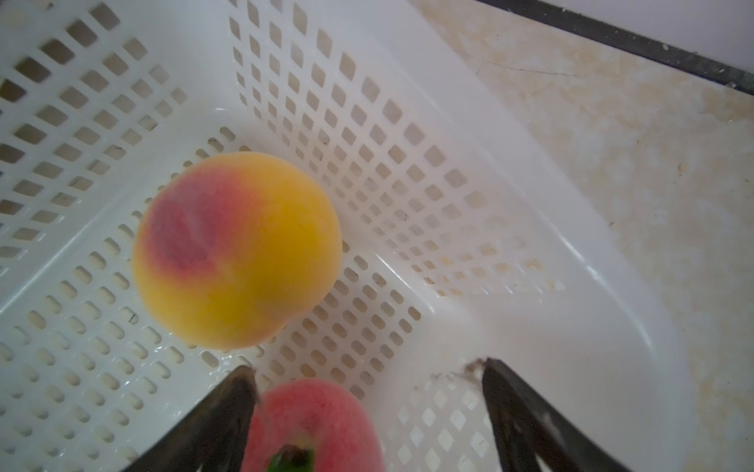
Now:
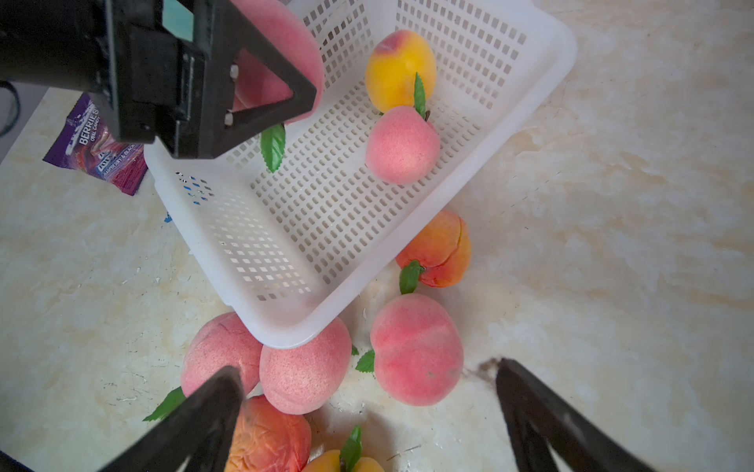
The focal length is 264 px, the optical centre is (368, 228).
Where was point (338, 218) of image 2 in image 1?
out of view
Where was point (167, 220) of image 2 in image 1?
out of view
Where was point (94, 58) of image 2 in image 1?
moved
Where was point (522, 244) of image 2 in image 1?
out of view
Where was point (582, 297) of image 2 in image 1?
out of view
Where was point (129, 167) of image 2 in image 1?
out of view
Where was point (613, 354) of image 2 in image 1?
out of view
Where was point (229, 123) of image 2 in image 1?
moved
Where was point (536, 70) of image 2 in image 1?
[563, 345]
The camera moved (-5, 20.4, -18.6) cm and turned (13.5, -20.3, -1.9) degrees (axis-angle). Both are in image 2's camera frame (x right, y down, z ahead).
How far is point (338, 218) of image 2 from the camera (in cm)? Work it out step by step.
Match in image 1: out of view, so can't triangulate
Estimated depth: about 31.8 cm
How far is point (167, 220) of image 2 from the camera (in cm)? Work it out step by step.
Match in image 1: out of view, so can't triangulate
Estimated depth: about 34.7 cm
